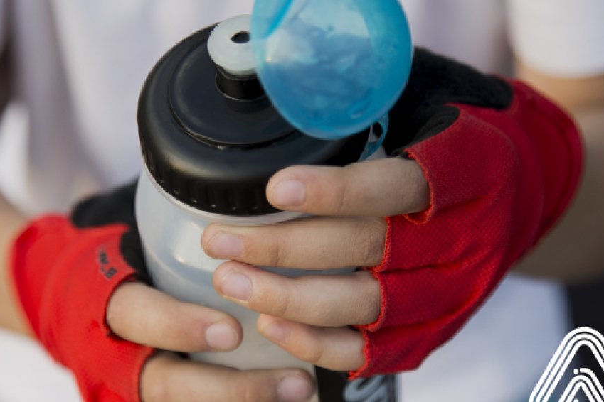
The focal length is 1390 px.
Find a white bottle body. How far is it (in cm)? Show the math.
Position in the image: (198, 268)
Endpoints: (139, 178), (309, 372)
Apparent span = sqrt((309 - 139)^2 + (372 - 178)^2) = 258 px
Actual span: about 7.5 cm
Depth = focal length * actual span / apparent span = 1390 * 7.5 / 258 = 40.4 cm
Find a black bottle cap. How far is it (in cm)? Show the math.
Position in the image: (221, 133)
Endpoints: (141, 95), (351, 163)
Apparent span = sqrt((351 - 141)^2 + (163 - 95)^2) = 221 px
Actual span: about 5.8 cm
Depth = focal length * actual span / apparent span = 1390 * 5.8 / 221 = 36.5 cm
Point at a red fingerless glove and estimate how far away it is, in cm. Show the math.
Position in the image: (467, 207)
Endpoints: (398, 370), (516, 82)
Apparent span = sqrt((516 - 398)^2 + (370 - 82)^2) = 311 px
Actual span: about 9.5 cm
Depth = focal length * actual span / apparent span = 1390 * 9.5 / 311 = 42.5 cm
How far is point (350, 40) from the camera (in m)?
0.350
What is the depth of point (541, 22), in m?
0.534
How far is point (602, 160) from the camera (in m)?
0.542
